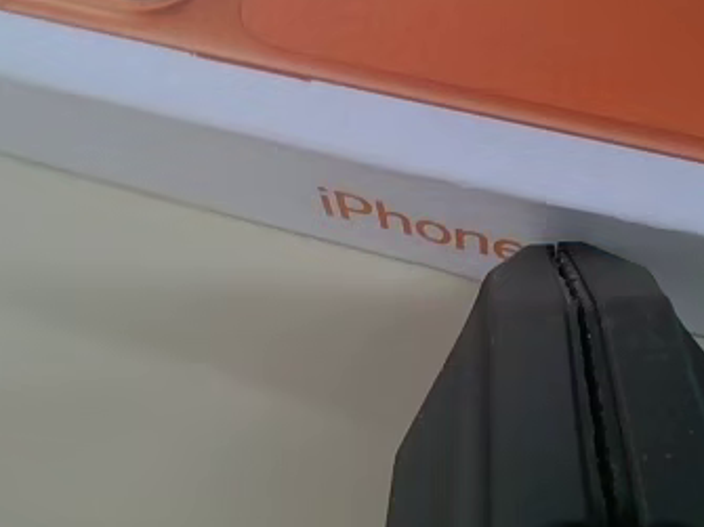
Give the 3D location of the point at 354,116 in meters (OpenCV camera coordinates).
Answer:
(0.000, -0.017, 0.096)

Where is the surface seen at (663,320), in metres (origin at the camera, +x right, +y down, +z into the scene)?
(0.027, 0.005, 0.070)

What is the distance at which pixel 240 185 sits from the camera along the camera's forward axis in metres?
0.110

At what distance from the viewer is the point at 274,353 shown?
108mm

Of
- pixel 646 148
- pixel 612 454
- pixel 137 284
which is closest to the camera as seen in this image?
pixel 612 454

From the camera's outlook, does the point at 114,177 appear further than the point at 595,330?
Yes

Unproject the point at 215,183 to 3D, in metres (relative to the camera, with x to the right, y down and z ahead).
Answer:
(-0.018, -0.011, 0.113)

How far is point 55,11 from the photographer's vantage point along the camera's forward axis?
11.1cm

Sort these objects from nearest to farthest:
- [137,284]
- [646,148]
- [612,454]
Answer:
1. [612,454]
2. [646,148]
3. [137,284]

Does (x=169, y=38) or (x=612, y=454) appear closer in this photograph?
(x=612, y=454)

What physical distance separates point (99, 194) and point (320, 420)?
0.048 metres

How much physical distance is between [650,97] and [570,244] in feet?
0.064

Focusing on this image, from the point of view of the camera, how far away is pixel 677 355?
66 millimetres

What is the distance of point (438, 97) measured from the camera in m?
0.095

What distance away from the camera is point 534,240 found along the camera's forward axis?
0.094m

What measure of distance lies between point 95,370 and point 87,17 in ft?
0.148

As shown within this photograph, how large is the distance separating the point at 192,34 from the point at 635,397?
7.2cm

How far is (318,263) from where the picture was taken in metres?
0.114

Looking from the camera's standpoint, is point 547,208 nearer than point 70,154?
Yes

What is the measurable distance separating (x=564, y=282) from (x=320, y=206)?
1.47 inches

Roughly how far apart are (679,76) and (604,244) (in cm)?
2.2

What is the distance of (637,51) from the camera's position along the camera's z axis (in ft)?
0.308

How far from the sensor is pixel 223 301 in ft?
0.371
